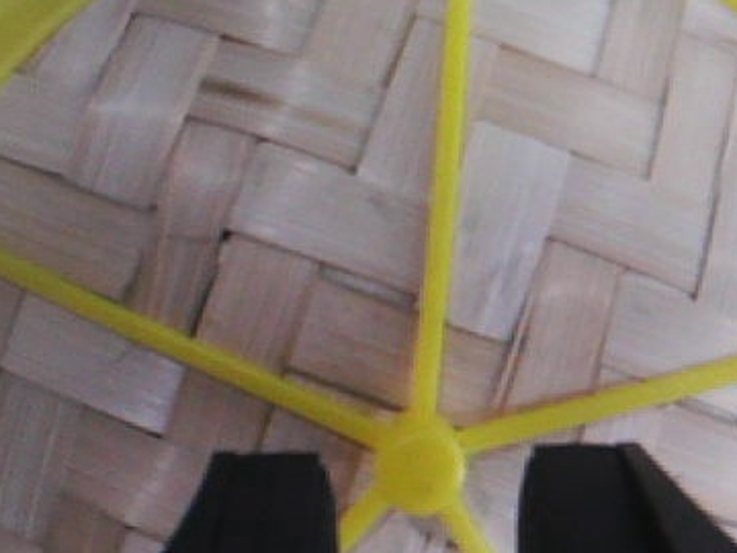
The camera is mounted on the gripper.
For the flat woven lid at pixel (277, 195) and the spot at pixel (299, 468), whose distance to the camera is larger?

the flat woven lid at pixel (277, 195)

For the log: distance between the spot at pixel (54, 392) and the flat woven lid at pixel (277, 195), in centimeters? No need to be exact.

roughly 5 centimeters

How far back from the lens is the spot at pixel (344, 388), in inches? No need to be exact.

roughly 6 inches

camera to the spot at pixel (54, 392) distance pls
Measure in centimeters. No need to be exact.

roughly 17 centimeters

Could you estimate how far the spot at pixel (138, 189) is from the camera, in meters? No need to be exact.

roughly 0.17 meters

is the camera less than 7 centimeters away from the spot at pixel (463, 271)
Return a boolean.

false

